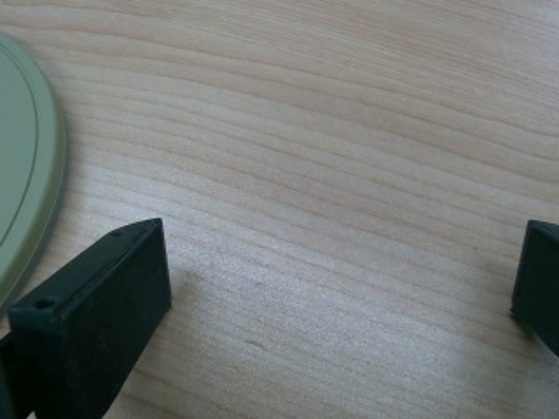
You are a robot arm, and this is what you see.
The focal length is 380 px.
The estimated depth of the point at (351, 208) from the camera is 4.2 in.
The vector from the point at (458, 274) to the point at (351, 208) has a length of 1.3 in.
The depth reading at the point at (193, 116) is 5.0 in.
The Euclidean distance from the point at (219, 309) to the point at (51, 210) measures 2.1 in.
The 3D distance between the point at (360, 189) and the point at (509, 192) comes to 1.7 in.
